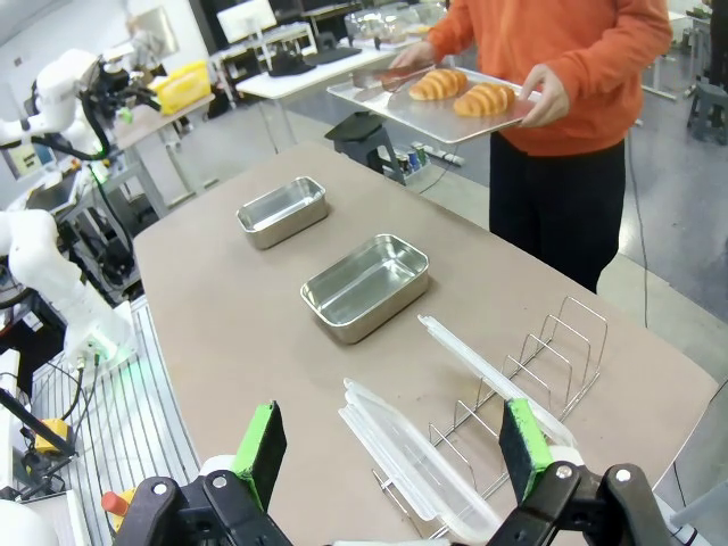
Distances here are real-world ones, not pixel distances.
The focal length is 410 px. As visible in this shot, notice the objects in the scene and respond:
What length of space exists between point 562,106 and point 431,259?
31.6 cm

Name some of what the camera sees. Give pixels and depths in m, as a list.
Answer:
- rack [563,342]: 0.472 m

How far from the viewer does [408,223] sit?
0.750 meters

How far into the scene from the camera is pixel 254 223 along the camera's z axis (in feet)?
3.000

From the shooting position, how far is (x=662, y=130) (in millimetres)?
1990

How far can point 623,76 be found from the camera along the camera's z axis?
17.47 inches

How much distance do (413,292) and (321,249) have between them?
24.9 cm

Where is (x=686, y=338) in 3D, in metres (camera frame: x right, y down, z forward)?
(1.167, 0.185, 1.127)

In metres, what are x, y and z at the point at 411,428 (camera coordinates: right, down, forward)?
(0.062, 0.160, 0.446)

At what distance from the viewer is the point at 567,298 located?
20.28 inches

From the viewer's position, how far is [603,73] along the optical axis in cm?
43.7

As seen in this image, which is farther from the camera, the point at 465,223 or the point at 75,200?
the point at 75,200

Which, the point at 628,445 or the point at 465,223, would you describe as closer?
the point at 628,445

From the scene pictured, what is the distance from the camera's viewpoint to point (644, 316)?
126.0 cm

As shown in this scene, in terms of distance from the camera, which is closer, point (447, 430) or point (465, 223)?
point (447, 430)

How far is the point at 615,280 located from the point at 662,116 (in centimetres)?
169.1

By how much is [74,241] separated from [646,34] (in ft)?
10.376

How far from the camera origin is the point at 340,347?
59.8cm
